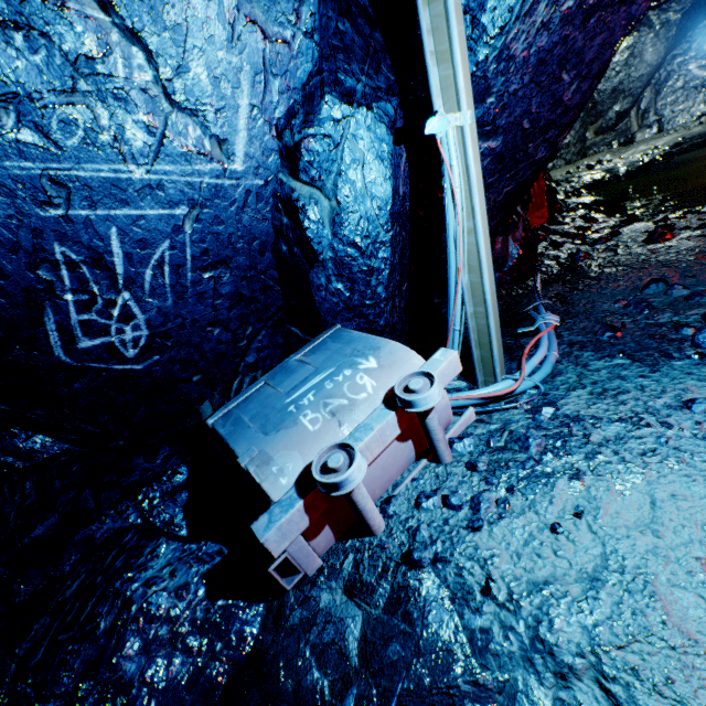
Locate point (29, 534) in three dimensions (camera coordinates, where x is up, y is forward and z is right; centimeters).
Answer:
(-126, 246, -225)

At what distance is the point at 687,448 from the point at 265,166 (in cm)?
299

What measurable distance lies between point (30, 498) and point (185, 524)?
1225 mm

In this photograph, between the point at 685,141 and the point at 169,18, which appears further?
the point at 685,141

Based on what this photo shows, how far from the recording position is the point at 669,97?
493 inches

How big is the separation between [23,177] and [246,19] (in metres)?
1.38

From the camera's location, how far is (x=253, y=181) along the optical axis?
7.89ft

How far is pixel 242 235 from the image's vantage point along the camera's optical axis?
2592 millimetres

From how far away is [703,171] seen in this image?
733cm

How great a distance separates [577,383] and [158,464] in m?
3.24

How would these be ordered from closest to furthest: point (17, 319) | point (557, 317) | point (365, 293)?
point (17, 319), point (365, 293), point (557, 317)

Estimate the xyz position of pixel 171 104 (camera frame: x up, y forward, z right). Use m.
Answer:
(1.33, 1.89, -0.97)

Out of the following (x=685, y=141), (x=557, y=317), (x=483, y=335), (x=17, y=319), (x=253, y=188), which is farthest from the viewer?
(x=685, y=141)

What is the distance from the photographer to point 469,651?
1466 mm

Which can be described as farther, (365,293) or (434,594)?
(365,293)

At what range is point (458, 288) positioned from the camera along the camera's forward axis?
8.58 feet

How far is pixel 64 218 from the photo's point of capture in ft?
6.10

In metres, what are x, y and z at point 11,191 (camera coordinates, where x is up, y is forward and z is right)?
(0.76, 1.67, -1.61)

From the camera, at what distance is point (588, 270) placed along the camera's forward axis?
14.6 ft

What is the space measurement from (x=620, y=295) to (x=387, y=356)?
2.80 meters

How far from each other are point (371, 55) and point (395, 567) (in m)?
3.19

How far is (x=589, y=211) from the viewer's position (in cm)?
689

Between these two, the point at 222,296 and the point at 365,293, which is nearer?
the point at 222,296
